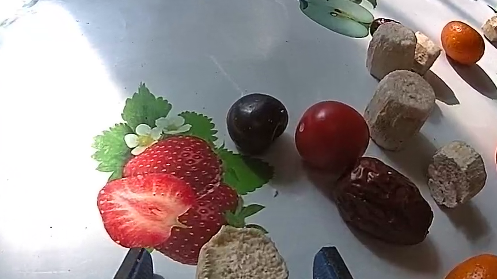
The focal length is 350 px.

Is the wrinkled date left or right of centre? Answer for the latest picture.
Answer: right
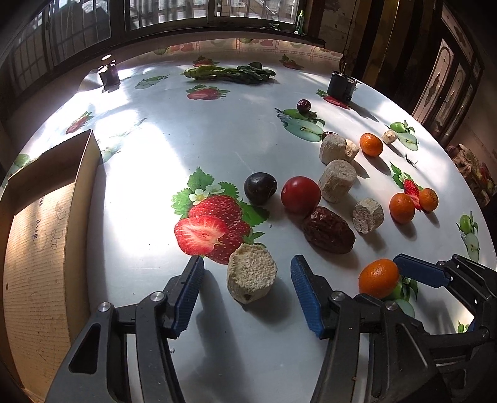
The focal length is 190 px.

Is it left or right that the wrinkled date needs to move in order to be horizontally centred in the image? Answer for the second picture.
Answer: left
